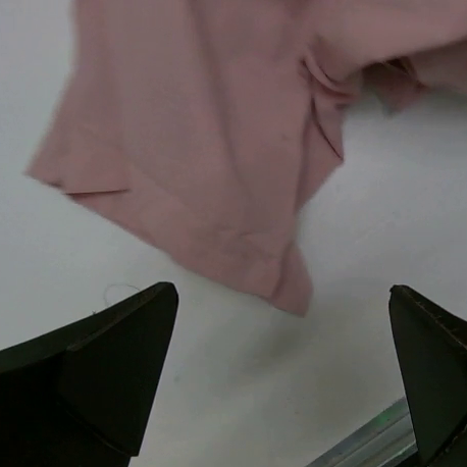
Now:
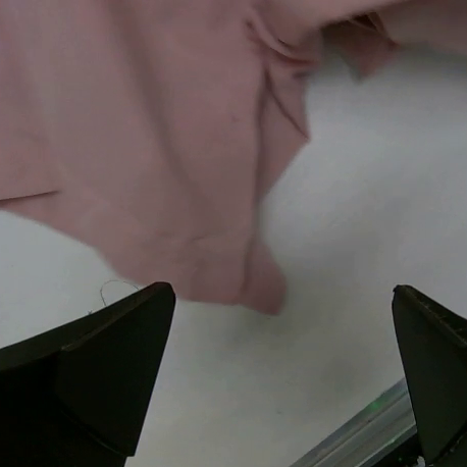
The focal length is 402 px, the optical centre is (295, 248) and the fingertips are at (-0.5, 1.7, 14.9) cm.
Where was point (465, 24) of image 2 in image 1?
out of view
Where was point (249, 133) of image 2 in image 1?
[295, 150]
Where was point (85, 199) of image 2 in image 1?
[151, 195]
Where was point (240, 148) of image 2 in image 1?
[286, 162]
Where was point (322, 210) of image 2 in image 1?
[351, 224]
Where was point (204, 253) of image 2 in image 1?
[250, 248]
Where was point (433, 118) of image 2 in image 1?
[454, 152]
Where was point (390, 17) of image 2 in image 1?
[419, 63]
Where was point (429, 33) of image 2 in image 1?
[452, 78]
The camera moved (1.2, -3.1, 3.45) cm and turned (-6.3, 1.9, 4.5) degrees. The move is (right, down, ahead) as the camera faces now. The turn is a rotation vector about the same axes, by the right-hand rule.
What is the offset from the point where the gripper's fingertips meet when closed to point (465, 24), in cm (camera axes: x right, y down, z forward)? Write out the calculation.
Match in image 1: out of view, so can't triangulate
Depth ≈ 21.0 cm
Right of the camera ≈ 9.0 cm
Down from the camera ≈ -11.9 cm
From the fingertips = (right, down, depth) − fingertips = (9.0, -11.9, 21.0) − (-0.5, 1.7, 14.9) = (9.5, -13.6, 6.1) cm
Would closing now pinch that exact spot? no
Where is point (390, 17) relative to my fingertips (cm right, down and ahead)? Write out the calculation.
Match in image 1: (419, 63)
Lens distortion: small
Corrected for the turn = (419, 63) rotated by (6.3, -1.9, -4.5) degrees = (394, -1)
Shift in y = -1 − 17 = -18 px
Pixels from centre = -1 − 248 = -249 px
Depth = (focal length × move down − pixels from centre × move ahead) / shift = (402 × (-3.1) − (-249) × 3.45) / (-18) = (-1246.2 − (-859.05)) / (-18) = -387.15 / (-18) = 21.5 cm
Right of the camera = (x − centre x) × depth / focal length = (390 − 295) × 21.5 / 402 = 5.1 cm
Down from the camera = (y − centre y) × depth / focal length = (17 − 248) × 21.5 / 402 = -12.4 cm
From the fingertips = (right, down, depth) − fingertips = (5.1, -12.4, 21.5) − (-0.5, 1.7, 14.9) = (5.6, -14.1, 6.6) cm
Would closing now pinch that exact spot? no
